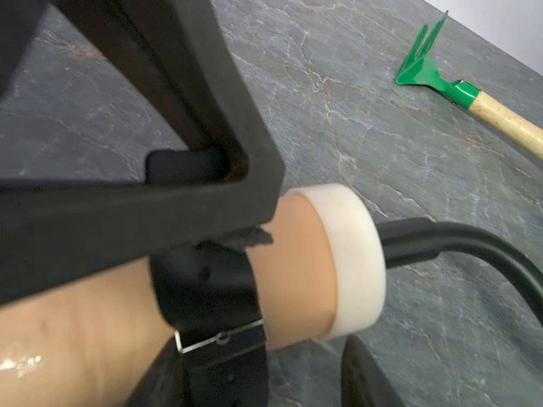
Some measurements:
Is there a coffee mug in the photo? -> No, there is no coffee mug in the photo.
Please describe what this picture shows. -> A skin-coloured cylinder with a white end cap and a black cable coming out of it lies across the view, with a buckled black strap around it. Dark gripper parts are close to the camera. Behind them is a grey, marble-patterned surface with a small green garden fork that has a wooden handle.
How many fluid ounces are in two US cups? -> 16 fluid ounces
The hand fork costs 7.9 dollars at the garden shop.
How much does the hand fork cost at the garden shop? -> The hand fork costs 7.9 dollars.
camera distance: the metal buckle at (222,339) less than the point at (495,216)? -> yes
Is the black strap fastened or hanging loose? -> Fastened
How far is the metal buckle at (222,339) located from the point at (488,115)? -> 27.5 cm
